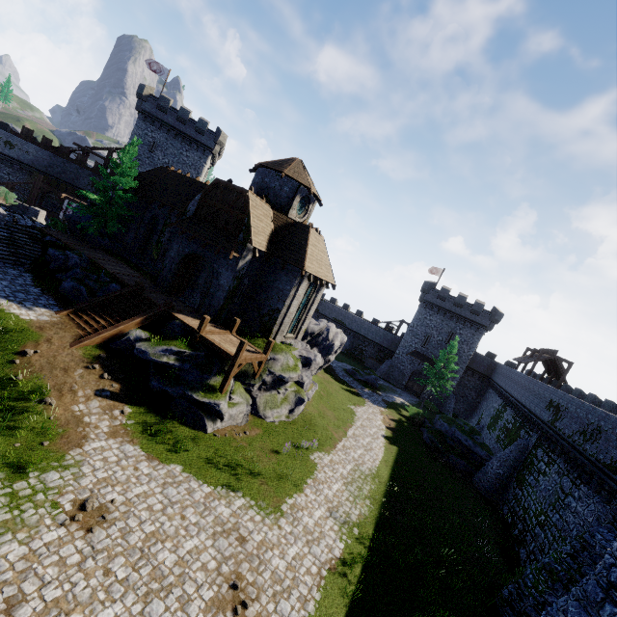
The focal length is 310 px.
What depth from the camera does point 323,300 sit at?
2318 inches

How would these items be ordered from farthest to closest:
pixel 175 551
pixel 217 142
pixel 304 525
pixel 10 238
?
1. pixel 217 142
2. pixel 10 238
3. pixel 304 525
4. pixel 175 551

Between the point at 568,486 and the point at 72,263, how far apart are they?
33278 millimetres

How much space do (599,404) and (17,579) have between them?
37.6m

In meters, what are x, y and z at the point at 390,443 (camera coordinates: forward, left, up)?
(26.16, -6.99, -11.48)

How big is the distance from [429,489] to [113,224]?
31600 mm

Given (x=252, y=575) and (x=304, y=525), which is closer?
(x=252, y=575)

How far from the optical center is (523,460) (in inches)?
949

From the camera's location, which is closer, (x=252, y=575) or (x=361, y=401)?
(x=252, y=575)

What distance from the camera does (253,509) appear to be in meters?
12.8

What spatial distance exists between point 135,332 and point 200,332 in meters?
3.31

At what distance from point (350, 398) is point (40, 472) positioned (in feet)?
85.8

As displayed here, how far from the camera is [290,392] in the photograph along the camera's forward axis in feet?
71.5

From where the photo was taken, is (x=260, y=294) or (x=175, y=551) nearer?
(x=175, y=551)

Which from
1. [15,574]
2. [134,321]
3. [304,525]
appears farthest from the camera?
[134,321]

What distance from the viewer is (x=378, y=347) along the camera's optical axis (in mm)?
54750

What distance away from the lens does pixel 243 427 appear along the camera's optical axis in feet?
59.6

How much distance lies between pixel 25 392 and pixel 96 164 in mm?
42686

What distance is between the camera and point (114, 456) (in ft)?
40.1

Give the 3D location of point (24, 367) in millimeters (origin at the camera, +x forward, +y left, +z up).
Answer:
(13234, 12180, -2543)

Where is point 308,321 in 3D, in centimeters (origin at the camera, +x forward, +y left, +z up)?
(2711, -4, -114)

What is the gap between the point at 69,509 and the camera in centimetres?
965

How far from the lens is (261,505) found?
43.5 ft
